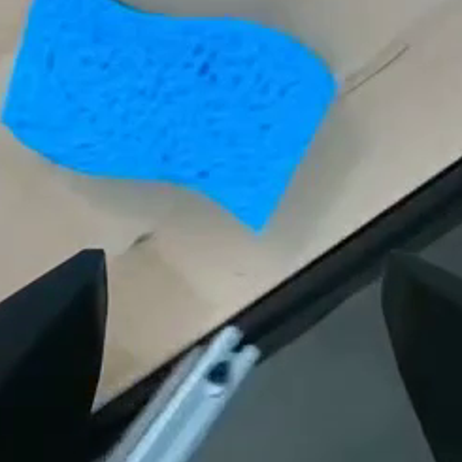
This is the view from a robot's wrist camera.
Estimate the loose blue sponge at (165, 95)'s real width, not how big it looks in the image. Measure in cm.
Somewhere near 6.1 centimetres.
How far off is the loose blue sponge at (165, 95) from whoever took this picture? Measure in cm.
The loose blue sponge at (165, 95) sits about 21.8 centimetres away.
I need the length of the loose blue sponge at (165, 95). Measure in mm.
About 109 millimetres, I think.
